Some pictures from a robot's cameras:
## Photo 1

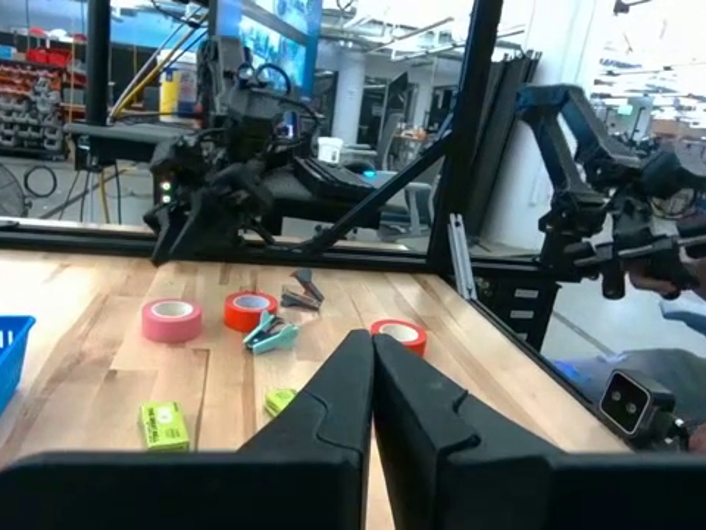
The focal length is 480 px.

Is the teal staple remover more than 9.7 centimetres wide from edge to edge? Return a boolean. false
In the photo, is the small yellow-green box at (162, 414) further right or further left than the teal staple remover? left
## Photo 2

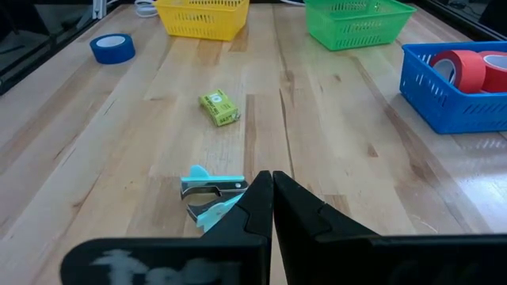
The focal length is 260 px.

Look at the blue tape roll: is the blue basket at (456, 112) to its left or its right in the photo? right
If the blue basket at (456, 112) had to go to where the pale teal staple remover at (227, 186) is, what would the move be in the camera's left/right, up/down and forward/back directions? 21.4 centimetres to the left, 6.4 centimetres down and 3.6 centimetres back
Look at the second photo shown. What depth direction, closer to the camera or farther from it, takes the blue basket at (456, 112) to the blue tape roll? farther
